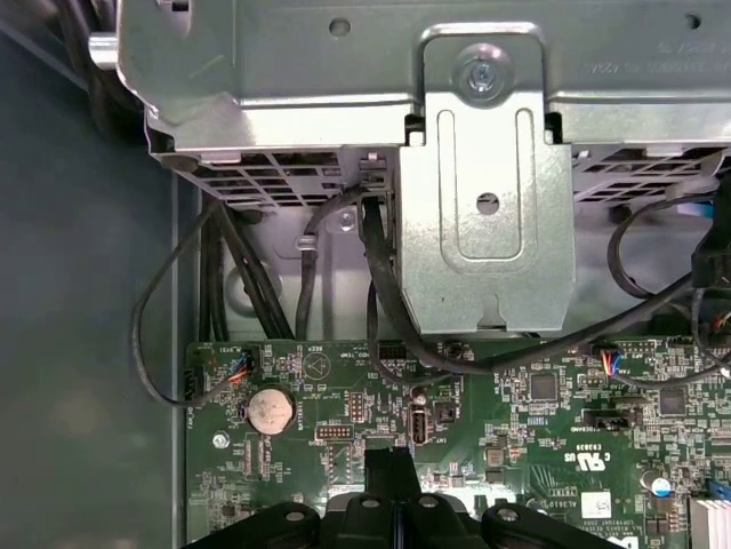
Comparing the metal drive cage at (486, 207) with the coin battery at (271, 407), the object at greater depth is the coin battery.
In this photo, of the spot at pixel (443, 480) and the spot at pixel (380, 158), the more distant one is the spot at pixel (443, 480).
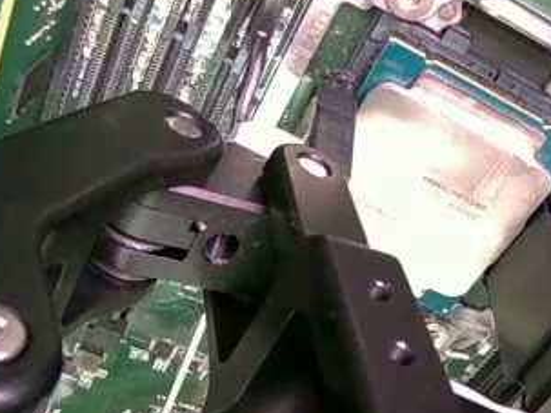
Comparing the spot at pixel (524, 366) with the spot at pixel (411, 301), the object at greater depth is the spot at pixel (524, 366).
In this photo, of the spot at pixel (91, 246) and the spot at pixel (533, 271), the more distant one is the spot at pixel (533, 271).
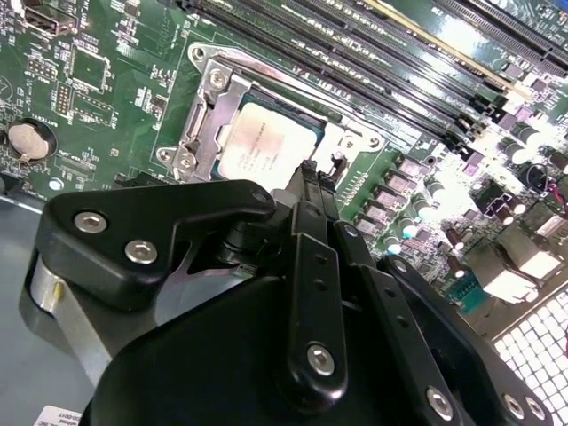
Comparing the motherboard at (115, 72) with the spot at pixel (271, 339), the object at greater depth is the motherboard at (115, 72).
In this photo, of the cpu cover at (209, 110) and the spot at pixel (231, 374), the more distant one is the cpu cover at (209, 110).
